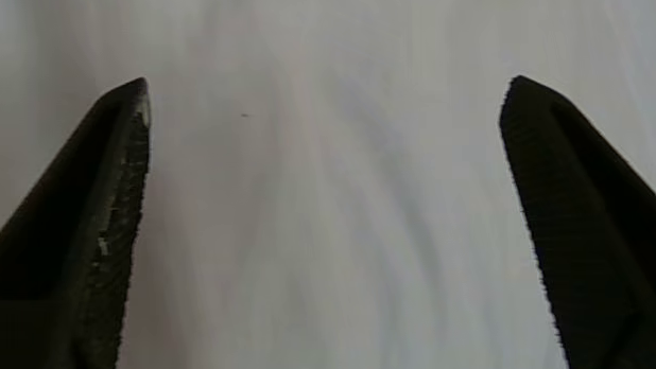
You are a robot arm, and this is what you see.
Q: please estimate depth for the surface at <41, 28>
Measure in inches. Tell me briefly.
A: About 5.5 inches.
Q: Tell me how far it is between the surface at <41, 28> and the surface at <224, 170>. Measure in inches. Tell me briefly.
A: Looks like 2.0 inches.
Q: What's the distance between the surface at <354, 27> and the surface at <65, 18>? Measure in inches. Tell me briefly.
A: Around 3.3 inches.
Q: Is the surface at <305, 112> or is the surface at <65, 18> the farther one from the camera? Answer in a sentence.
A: I'd go with the surface at <305, 112>.
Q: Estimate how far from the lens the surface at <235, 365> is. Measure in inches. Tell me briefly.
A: 6.2 inches from the camera.
